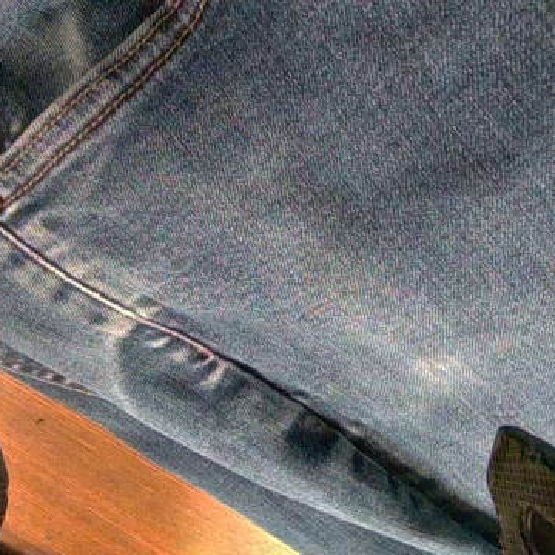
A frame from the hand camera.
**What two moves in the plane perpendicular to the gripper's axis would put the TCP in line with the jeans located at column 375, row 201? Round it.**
3 centimetres to the right; 4 centimetres up

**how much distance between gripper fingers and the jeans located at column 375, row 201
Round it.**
6 centimetres

